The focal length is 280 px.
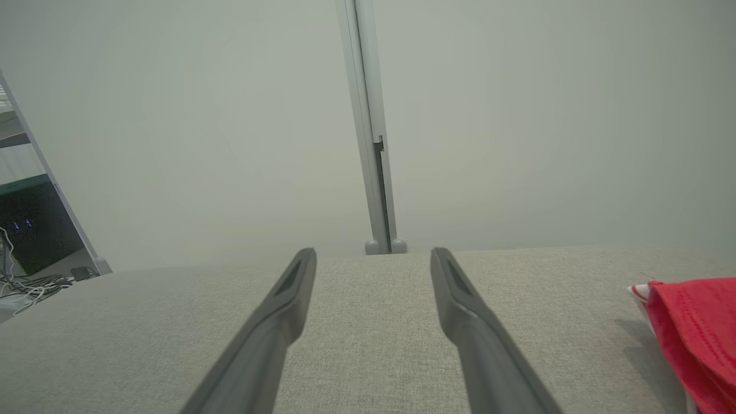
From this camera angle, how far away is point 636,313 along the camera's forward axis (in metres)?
0.25

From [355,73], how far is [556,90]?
0.41 meters

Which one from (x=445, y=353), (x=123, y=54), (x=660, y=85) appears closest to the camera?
(x=445, y=353)

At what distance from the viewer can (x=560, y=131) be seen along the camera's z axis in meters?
0.58

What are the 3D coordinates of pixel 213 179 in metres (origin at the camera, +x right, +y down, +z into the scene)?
(-0.416, -0.139, 0.780)

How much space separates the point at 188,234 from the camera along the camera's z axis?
873 mm

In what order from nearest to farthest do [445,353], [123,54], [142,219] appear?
[445,353], [123,54], [142,219]

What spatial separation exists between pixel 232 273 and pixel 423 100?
1.673ft

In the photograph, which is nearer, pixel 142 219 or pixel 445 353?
pixel 445 353

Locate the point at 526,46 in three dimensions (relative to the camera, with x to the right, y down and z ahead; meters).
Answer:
(0.312, -0.353, 0.533)

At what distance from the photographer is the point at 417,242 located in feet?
2.44

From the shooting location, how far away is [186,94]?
0.70 m

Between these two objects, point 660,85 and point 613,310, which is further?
point 660,85

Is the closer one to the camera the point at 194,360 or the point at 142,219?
the point at 194,360

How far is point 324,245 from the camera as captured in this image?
798mm

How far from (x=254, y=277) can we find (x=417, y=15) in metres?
0.58

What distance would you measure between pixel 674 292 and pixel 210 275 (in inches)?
20.68

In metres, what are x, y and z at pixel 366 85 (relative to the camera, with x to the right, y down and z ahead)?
(0.004, -0.319, 0.625)

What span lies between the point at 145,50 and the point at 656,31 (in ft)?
3.56

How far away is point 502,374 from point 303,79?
0.71m

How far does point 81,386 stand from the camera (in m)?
0.25

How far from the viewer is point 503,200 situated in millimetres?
656

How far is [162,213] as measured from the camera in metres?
0.86
